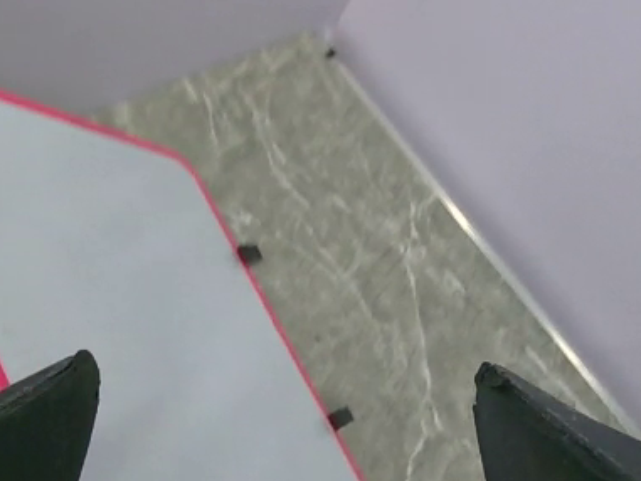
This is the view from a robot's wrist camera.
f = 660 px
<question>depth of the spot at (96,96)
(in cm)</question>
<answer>54.0 cm</answer>
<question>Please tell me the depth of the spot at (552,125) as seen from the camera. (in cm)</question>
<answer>62.8 cm</answer>
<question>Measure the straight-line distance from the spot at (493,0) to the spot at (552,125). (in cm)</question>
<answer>12.5 cm</answer>
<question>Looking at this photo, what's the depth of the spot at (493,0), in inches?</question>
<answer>24.2 in</answer>
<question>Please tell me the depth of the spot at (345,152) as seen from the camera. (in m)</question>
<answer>0.656 m</answer>
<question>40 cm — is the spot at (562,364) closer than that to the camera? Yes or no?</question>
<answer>no</answer>
